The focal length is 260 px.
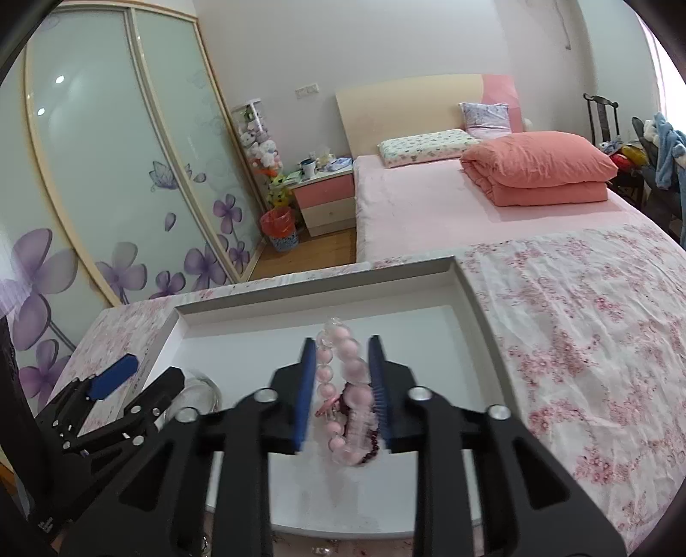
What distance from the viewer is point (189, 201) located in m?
1.33

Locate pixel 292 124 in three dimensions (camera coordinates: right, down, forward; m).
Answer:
(-0.402, -1.228, 1.827)

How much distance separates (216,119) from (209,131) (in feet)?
0.62

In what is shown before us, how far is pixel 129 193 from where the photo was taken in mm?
896

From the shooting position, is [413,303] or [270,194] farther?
[270,194]

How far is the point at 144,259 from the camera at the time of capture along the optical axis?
97.9cm

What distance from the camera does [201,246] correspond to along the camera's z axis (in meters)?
1.41

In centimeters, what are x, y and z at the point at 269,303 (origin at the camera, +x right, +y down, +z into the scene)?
(-7.6, 2.6, 26.8)

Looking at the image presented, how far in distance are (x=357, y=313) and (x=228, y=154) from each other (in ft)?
6.67

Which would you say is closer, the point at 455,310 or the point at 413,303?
the point at 455,310

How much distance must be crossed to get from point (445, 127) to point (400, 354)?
6.767ft

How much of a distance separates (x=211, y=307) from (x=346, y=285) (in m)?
0.16

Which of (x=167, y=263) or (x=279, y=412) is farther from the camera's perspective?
(x=167, y=263)

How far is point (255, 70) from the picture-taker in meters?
1.53

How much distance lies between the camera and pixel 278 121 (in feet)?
5.93

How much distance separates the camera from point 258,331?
0.26 m

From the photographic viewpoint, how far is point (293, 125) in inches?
72.08
